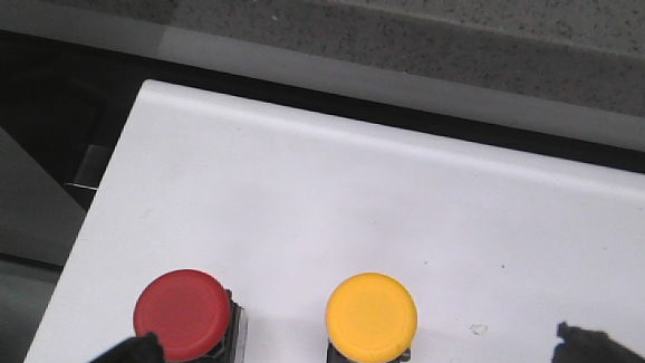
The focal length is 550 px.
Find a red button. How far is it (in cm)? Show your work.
Pixel: (184, 306)
Endpoints: (150, 284), (217, 343)
Apparent size = sqrt((217 - 150)^2 + (343 - 284)^2) = 89 px
True size ≈ 3.7 cm
Distance = focal length * true size / apparent size = 550 * 3.7 / 89 = 22.9 cm
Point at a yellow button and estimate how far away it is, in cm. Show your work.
Pixel: (371, 317)
Endpoints: (326, 318), (416, 318)
Apparent size = 416 - 326 = 90 px
True size ≈ 3.7 cm
Distance = focal length * true size / apparent size = 550 * 3.7 / 90 = 22.6 cm
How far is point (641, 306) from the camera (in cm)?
30.7
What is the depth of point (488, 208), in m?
0.327
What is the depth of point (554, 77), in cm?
27.5
